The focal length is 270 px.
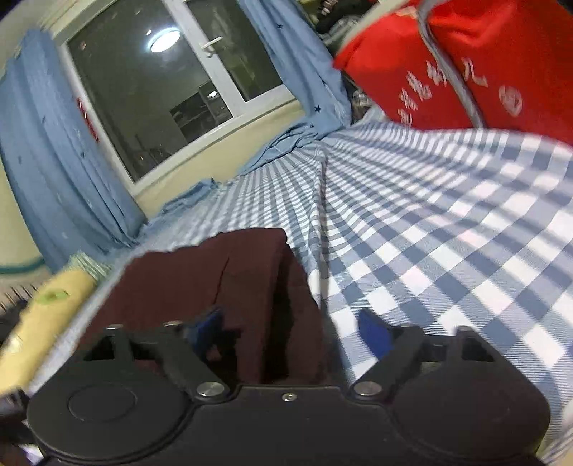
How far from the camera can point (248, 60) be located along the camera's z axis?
125.3cm

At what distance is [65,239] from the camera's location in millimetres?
1327

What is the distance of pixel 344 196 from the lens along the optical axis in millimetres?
381

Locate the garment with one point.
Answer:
[215, 280]

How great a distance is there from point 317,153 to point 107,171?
3.950ft

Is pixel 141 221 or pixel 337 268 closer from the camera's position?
pixel 337 268

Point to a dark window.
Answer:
[165,82]

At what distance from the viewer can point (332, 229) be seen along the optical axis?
31.1cm

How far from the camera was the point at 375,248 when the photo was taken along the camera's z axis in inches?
9.17

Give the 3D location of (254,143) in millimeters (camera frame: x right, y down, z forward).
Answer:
(-193, -565, 1375)

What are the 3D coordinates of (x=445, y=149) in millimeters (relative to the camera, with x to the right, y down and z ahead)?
(224, -140, 321)

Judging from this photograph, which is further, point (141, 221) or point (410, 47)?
point (141, 221)

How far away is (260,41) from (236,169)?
31.40 inches

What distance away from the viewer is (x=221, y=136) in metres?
1.353

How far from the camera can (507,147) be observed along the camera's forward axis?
234 mm

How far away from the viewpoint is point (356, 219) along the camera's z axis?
0.988ft

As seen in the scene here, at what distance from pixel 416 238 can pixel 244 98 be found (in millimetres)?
1459

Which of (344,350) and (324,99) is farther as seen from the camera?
(324,99)

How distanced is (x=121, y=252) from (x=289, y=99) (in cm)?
130.4
